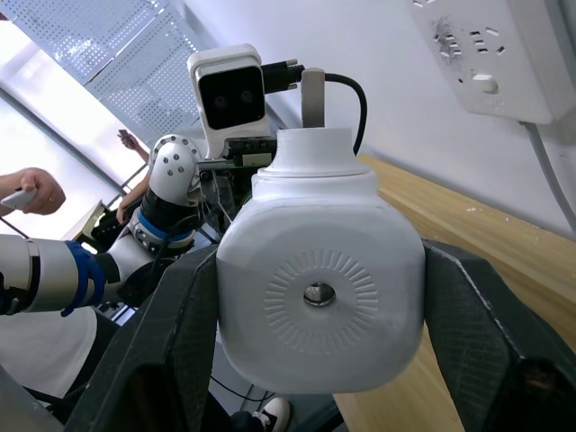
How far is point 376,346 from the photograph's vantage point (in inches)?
3.68

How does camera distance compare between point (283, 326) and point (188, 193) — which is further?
point (188, 193)

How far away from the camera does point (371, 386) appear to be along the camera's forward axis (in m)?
0.096

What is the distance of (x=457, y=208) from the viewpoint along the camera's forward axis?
494 millimetres

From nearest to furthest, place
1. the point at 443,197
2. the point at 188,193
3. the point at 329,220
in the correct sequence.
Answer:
1. the point at 329,220
2. the point at 188,193
3. the point at 443,197

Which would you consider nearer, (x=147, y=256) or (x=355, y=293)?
(x=355, y=293)

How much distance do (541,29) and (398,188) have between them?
17.32 inches

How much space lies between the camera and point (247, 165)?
8.53 inches

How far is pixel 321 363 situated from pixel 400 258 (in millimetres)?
35

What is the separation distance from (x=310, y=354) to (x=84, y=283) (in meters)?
0.314

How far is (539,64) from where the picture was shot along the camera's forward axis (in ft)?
0.639

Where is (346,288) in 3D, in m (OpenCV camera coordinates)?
(0.015, 0.019, 0.091)

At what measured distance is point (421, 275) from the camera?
0.307 feet

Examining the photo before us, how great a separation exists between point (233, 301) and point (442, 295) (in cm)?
5.3

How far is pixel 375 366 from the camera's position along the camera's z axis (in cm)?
9.4

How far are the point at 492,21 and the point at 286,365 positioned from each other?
0.213m

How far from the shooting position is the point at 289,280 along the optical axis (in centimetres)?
9.1

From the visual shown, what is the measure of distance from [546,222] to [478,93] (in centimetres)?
21.1

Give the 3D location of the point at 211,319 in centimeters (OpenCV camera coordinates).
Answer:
(-1.9, 2.6, 8.8)

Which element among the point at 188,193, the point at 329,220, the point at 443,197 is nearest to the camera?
the point at 329,220

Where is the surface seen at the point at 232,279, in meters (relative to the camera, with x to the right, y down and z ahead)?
(-0.014, 0.017, 0.091)

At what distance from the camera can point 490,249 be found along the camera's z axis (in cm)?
41.0
